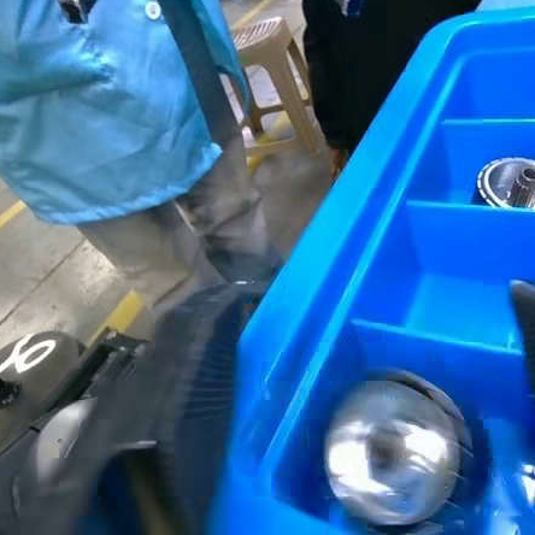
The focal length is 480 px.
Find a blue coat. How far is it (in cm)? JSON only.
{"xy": [125, 78], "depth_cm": 58.2}
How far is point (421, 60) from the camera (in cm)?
19.8
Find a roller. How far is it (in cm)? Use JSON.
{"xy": [397, 451], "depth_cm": 9.9}
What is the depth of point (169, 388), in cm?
6.6
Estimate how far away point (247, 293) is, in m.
0.103
